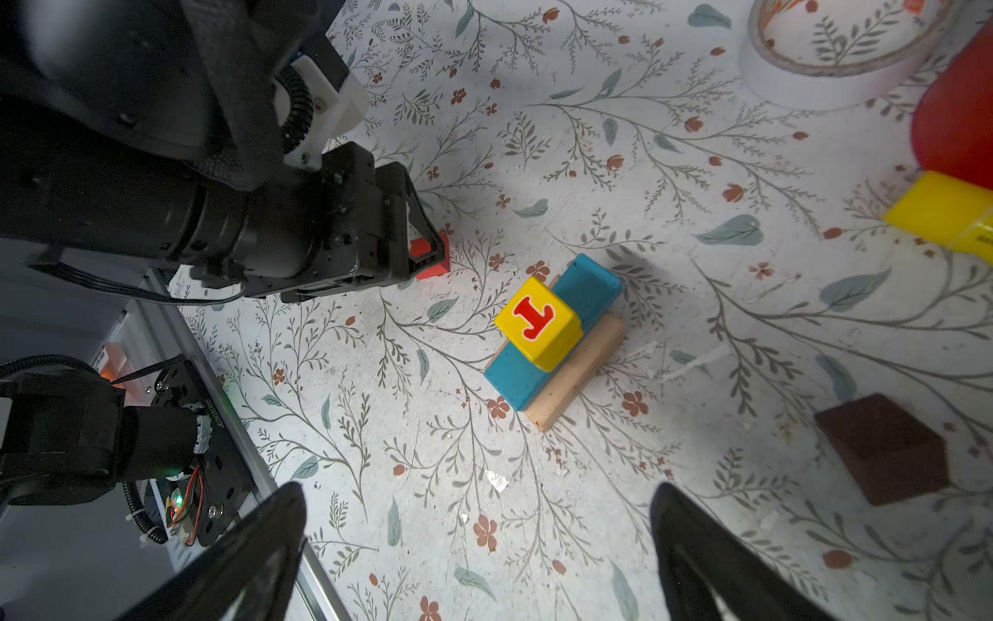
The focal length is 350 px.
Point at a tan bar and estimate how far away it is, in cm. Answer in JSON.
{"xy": [580, 371], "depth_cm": 20.1}
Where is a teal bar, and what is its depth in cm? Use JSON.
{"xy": [586, 285], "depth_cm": 19.7}
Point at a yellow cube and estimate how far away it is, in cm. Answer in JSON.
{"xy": [540, 322], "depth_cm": 16.1}
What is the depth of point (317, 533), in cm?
28.0
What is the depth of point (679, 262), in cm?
22.0
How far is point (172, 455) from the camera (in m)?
0.329
